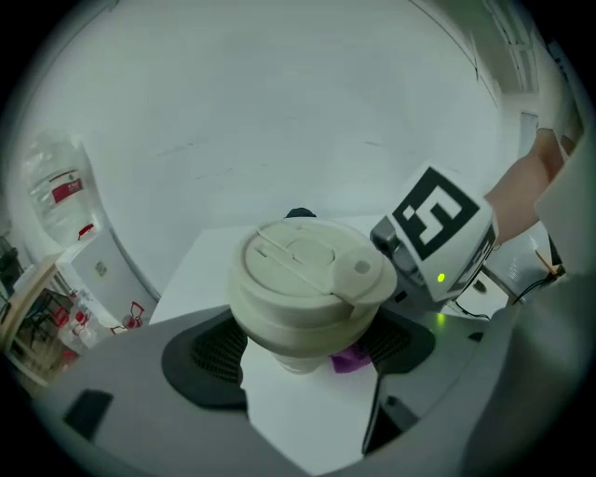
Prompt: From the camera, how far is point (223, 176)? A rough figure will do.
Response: Approximately 17 inches

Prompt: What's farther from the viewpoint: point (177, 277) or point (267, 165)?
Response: Point (267, 165)

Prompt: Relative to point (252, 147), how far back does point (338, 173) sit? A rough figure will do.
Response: Approximately 4 inches

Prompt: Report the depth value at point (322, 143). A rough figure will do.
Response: Approximately 17 inches

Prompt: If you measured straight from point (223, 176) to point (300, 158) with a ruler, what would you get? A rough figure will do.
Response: Approximately 11 inches

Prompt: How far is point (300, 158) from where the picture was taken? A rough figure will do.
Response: Approximately 18 inches

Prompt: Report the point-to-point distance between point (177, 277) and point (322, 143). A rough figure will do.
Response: Approximately 23 inches

